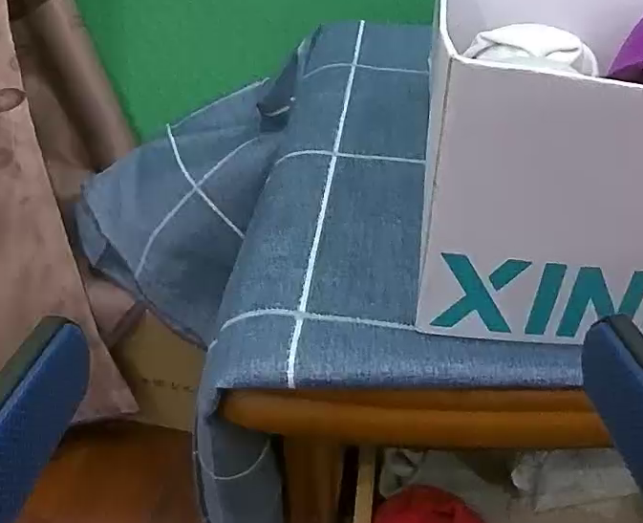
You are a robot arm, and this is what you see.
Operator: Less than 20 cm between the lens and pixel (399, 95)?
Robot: no
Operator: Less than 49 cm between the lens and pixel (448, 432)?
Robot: yes
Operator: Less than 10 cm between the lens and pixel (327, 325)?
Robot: no
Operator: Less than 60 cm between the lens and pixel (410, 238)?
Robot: yes
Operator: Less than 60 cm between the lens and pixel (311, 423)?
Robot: yes
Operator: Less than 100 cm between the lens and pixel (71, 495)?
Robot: yes
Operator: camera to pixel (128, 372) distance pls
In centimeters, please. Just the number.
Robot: 65.4
